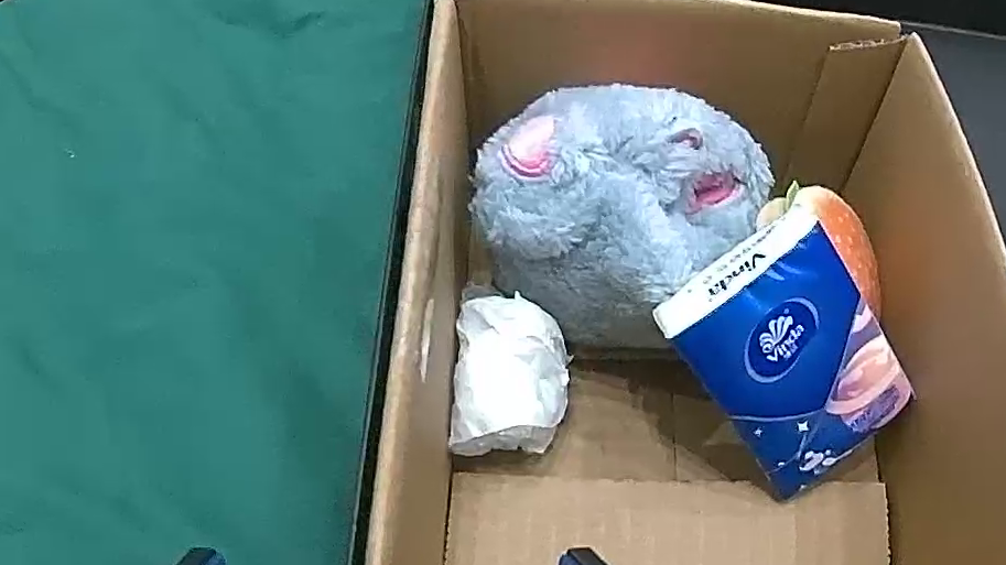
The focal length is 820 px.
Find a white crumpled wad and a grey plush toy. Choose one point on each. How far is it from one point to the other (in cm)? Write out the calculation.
White crumpled wad: pixel (506, 375), depth ≈ 22.4 cm
Grey plush toy: pixel (608, 206), depth ≈ 20.4 cm
Offset across the image ≈ 5.0 cm
Depth offset = 22.4 − 20.4 = 2.0 cm
Distance = √(offset across the image² + depth offset²) = √(5.0² + 2.0²) = 5.4 cm
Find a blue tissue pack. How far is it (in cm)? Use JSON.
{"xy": [790, 360], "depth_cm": 19.8}
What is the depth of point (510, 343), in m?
0.226
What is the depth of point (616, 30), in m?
0.230
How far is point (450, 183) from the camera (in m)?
0.214
